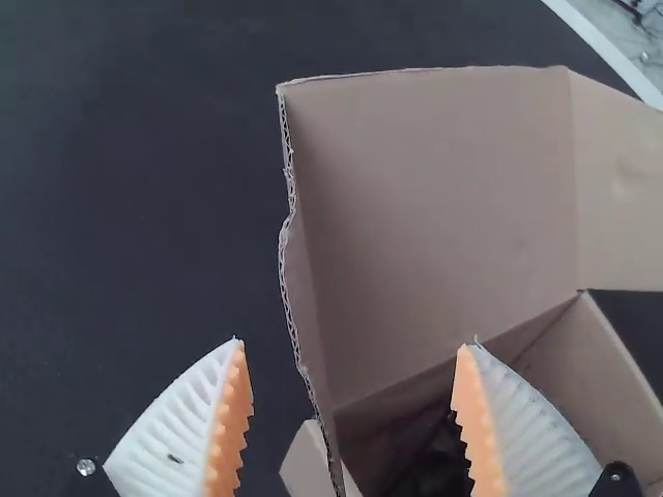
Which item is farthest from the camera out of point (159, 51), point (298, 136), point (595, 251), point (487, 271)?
point (159, 51)

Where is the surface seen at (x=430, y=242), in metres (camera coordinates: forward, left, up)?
(0.231, -0.030, 0.007)

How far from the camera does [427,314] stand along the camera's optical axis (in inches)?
9.32

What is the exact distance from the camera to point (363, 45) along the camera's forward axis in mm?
575

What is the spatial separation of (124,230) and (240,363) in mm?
239

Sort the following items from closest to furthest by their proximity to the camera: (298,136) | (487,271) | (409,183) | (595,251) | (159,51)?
(298,136), (409,183), (487,271), (595,251), (159,51)

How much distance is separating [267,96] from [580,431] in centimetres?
36.7

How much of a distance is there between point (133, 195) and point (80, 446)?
18.5cm

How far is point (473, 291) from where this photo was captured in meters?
0.250

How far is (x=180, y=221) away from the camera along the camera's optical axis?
1.217 ft

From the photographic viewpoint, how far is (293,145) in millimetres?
191

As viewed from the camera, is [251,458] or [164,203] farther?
[164,203]

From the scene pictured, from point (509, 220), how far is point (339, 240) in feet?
0.296

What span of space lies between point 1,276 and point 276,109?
270 millimetres

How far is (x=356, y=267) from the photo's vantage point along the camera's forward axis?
0.214 m

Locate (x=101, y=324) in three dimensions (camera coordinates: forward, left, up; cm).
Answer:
(30.8, 15.3, -3.9)

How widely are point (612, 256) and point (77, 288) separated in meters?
0.315

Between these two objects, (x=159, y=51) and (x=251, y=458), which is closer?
(x=251, y=458)

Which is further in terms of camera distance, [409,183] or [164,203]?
[164,203]

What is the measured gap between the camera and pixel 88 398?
27.8cm

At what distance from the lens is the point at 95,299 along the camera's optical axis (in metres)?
0.317

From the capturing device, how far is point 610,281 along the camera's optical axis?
0.284 meters

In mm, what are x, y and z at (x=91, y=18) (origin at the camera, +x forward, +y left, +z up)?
(501, 288, 261)
